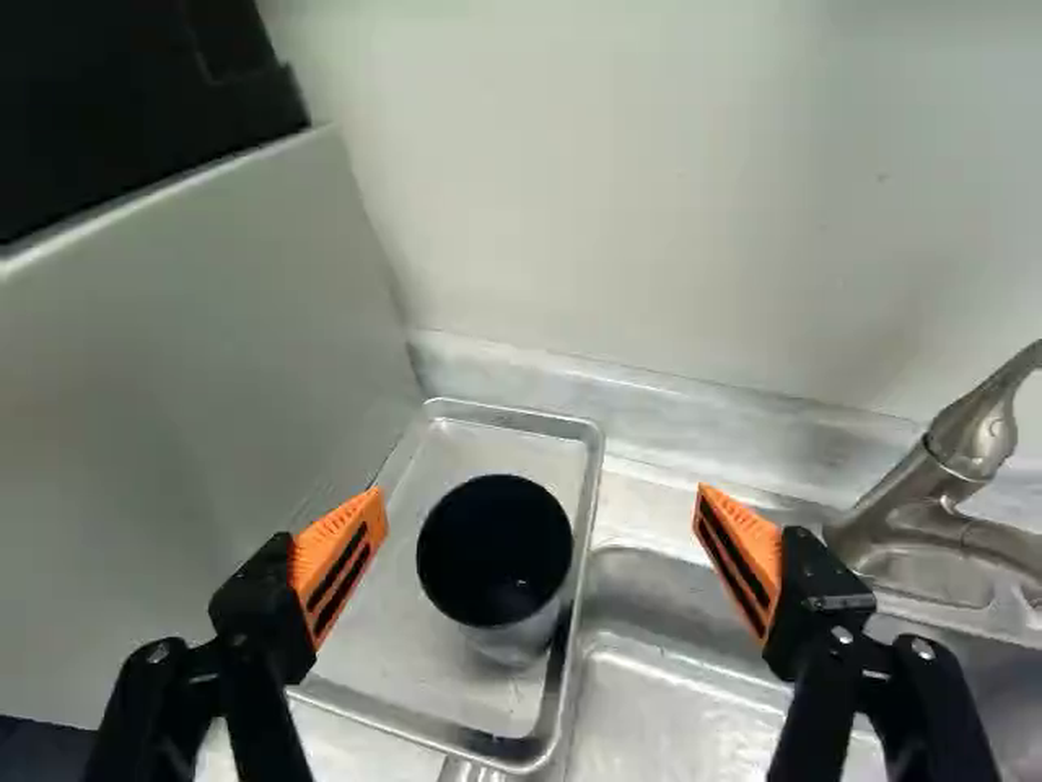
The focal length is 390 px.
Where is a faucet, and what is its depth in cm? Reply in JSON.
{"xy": [906, 517], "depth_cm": 29.2}
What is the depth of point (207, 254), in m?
0.209
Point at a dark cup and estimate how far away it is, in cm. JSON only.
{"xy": [497, 536], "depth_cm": 28.5}
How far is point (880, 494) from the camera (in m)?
0.320
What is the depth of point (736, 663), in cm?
47.7
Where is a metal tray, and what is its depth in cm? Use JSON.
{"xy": [396, 668], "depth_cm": 31.8}
